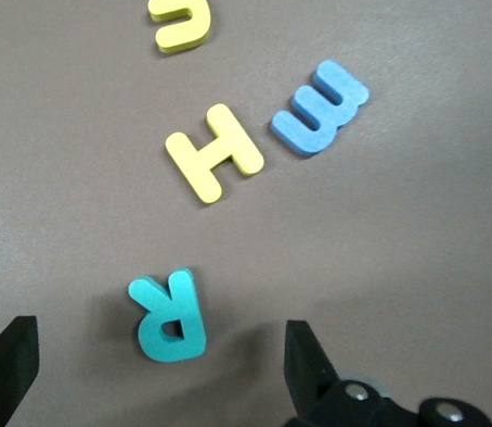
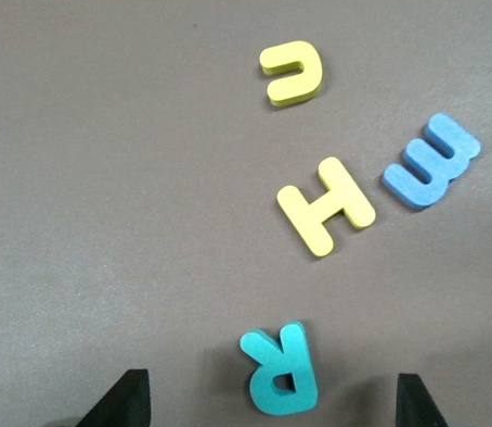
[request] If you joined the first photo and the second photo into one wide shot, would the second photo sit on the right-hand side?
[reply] no
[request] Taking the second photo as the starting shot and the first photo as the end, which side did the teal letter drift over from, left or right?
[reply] right
